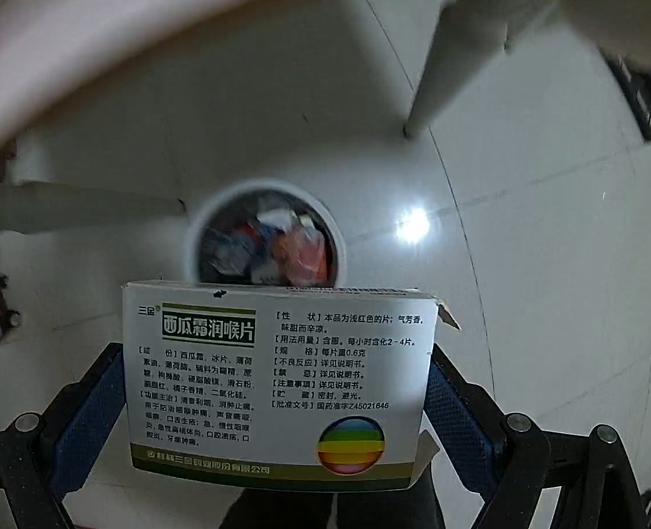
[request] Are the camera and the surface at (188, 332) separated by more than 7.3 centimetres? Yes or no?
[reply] yes
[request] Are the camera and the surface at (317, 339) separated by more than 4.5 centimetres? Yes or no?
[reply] yes
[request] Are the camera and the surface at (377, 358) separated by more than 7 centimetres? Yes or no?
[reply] yes
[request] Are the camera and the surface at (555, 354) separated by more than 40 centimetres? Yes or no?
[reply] yes
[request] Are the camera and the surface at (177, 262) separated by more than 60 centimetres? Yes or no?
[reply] yes
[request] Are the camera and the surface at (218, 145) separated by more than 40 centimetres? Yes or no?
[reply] yes
